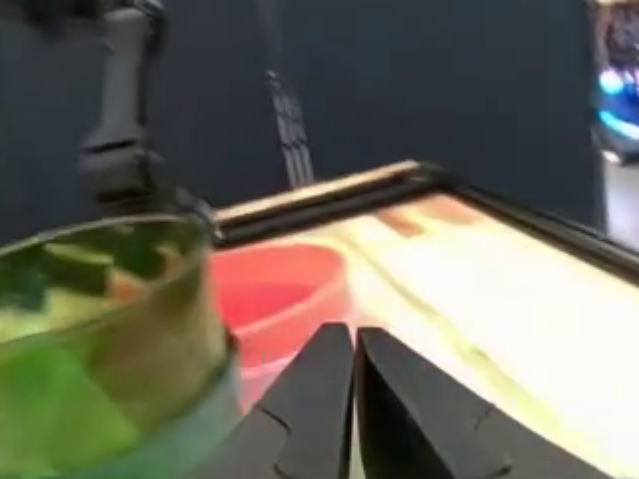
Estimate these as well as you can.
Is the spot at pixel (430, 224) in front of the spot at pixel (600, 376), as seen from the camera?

No

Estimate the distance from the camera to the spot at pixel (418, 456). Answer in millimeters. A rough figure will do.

About 71 mm

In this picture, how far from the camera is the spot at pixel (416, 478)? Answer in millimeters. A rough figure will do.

About 72 mm

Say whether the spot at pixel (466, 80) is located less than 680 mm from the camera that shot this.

No

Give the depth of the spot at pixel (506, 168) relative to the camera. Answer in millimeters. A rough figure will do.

About 957 mm

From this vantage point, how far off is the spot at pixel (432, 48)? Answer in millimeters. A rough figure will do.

About 910 mm

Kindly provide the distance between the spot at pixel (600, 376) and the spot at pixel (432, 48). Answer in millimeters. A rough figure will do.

About 620 mm

